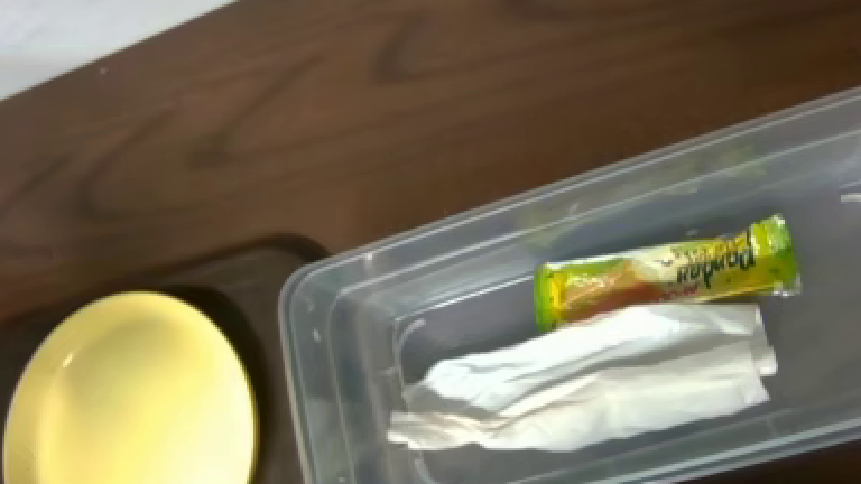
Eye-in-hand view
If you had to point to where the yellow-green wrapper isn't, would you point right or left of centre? left
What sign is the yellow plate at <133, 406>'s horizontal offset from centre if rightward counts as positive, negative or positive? negative
